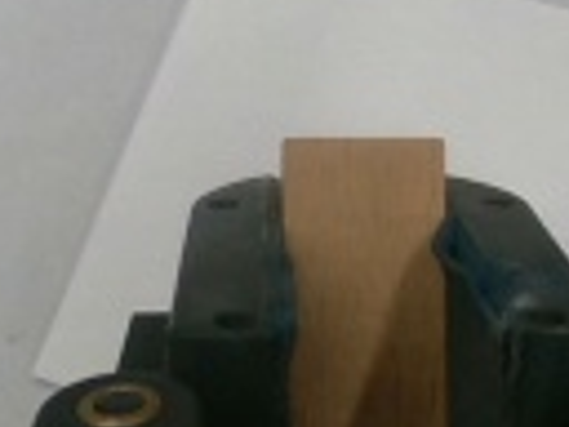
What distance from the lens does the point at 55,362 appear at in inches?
7.02

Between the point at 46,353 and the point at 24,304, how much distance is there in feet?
0.036

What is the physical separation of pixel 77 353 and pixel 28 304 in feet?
0.046

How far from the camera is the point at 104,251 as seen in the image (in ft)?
0.608

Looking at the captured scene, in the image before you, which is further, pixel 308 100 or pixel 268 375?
pixel 308 100

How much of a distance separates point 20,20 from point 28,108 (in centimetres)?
2.0

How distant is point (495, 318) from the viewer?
83 mm

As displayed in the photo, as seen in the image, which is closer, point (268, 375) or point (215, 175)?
point (268, 375)

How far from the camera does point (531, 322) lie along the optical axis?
0.080 meters

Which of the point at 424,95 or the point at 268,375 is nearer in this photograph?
the point at 268,375

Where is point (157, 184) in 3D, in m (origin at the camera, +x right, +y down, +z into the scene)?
(-0.024, -0.005, 0.190)

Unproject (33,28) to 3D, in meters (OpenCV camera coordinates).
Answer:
(-0.051, -0.037, 0.203)

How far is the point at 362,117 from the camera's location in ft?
0.630

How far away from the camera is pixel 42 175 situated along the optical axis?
0.630ft

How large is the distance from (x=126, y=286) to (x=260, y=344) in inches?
4.26

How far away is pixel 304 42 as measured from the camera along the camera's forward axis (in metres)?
0.199

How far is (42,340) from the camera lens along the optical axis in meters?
0.180

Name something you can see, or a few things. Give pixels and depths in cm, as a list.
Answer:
- wooden block (366, 326): 9.8 cm
